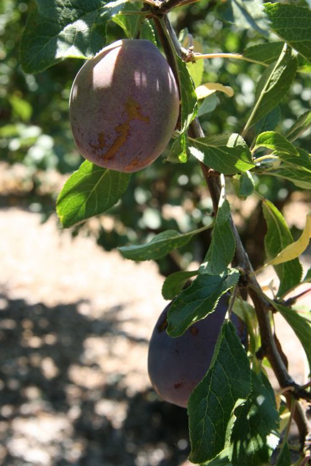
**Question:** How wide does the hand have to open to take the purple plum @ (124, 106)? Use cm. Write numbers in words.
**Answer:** four centimetres

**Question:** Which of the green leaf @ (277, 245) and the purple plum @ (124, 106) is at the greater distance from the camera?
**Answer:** the green leaf

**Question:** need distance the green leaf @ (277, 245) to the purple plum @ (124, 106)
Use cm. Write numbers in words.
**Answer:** thirteen centimetres

